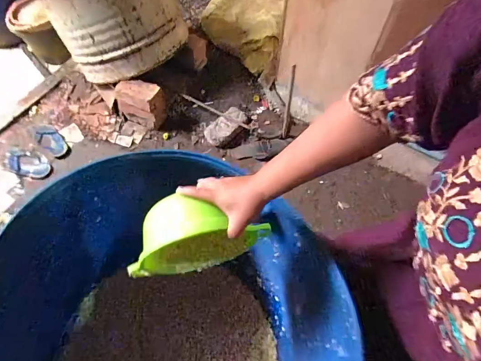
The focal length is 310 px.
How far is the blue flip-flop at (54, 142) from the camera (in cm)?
150.8
